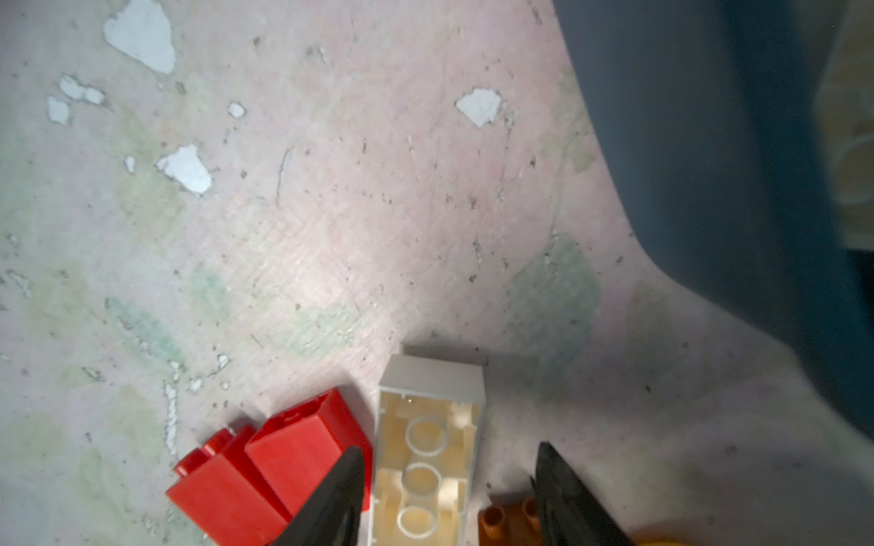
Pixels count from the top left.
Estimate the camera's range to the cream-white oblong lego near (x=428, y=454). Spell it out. Ninety-six millimetres.
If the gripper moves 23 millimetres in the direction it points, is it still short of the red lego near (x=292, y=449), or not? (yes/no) No.
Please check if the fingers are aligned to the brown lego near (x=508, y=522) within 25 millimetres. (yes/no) No.
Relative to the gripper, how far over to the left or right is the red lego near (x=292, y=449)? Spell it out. Fifty-one millimetres left.
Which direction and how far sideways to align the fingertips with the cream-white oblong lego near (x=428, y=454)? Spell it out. Four millimetres left.
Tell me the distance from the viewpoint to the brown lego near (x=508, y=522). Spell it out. One hundred eighteen millimetres.
